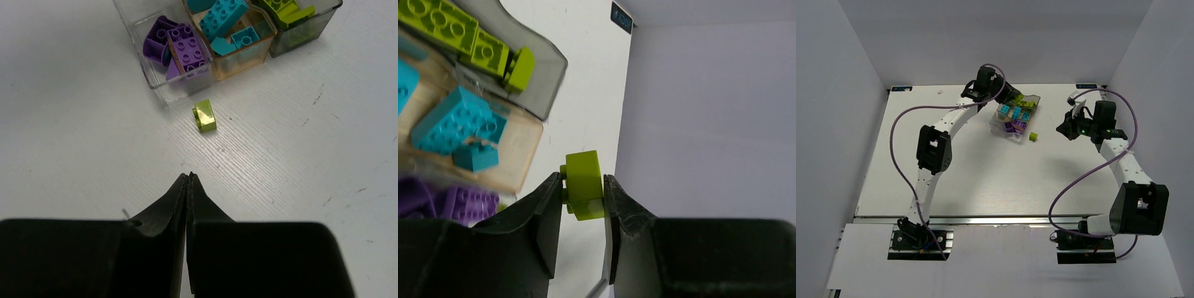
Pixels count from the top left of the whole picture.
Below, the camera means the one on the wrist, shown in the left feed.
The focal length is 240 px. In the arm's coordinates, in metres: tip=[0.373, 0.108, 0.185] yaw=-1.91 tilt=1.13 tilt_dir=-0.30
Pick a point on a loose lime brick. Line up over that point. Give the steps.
Loose lime brick: at (205, 116)
Going straight down, the gripper lands at: (205, 196)
Gap right in the image: about 0.001 m
Gap up in the image: about 0.095 m
Image right, in the arm's axes = (cos(yaw), sin(yaw)) = (cos(-1.91), sin(-1.91)) = (-0.333, -0.943)
Image up, in the arm's axes = (-sin(yaw), cos(yaw)) = (0.943, -0.333)
Move = gap right * image right + gap up * image up = 0.001 * (-0.333, -0.943) + 0.095 * (0.943, -0.333) = (0.089, -0.033) m
Target = tip + move = (0.373, 0.108) + (0.089, -0.033) = (0.462, 0.075) m
Distance to move = sqrt(0.089^2 + (-0.033)^2) = 0.095 m
Lined up before moving (within 0.02 m)? 0.095 >= 0.02, so no
